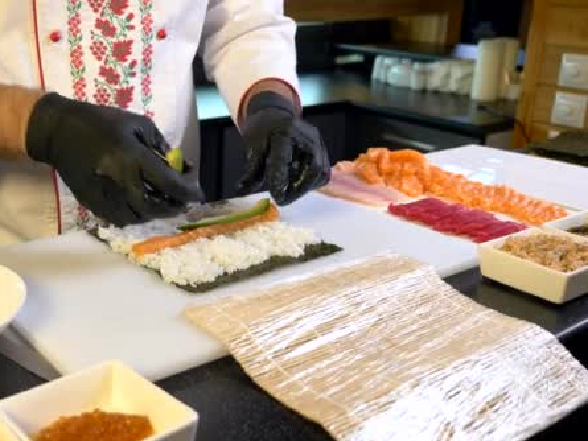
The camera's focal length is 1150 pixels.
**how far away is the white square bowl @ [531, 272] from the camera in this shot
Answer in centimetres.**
93.2 centimeters

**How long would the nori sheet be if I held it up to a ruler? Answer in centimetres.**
21.7 centimeters

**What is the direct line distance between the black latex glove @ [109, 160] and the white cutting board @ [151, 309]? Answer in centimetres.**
12.1 centimeters

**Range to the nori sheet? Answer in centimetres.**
95.8 centimeters

